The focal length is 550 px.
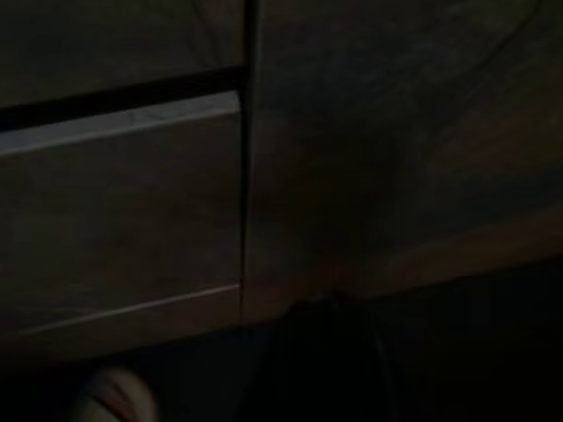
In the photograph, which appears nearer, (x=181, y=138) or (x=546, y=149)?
(x=181, y=138)

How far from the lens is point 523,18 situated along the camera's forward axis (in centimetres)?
17.1

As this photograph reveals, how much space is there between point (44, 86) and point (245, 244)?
0.183m

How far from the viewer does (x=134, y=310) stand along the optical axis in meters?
0.444

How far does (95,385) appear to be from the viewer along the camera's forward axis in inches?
22.03

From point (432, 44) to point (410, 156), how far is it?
81mm

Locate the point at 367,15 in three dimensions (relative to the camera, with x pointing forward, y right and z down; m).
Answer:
(0.155, 0.024, -0.054)

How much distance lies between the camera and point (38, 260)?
0.902 feet

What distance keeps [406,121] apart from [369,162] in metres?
0.033

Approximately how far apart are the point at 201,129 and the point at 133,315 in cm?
31.5

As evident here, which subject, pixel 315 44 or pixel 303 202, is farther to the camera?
pixel 303 202

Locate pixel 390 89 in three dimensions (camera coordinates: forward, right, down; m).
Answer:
(0.194, 0.038, -0.042)

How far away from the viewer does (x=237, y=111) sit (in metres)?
0.186

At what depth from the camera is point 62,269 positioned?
29.6 centimetres

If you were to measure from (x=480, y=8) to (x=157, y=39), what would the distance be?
0.093m

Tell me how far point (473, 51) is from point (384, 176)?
3.58 inches

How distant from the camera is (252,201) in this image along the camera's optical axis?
261mm

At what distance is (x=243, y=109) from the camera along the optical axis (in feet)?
0.616

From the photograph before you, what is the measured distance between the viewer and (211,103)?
180mm

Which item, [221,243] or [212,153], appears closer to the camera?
[212,153]

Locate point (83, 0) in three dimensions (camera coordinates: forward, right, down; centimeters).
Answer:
(13.1, -4.6, -4.9)
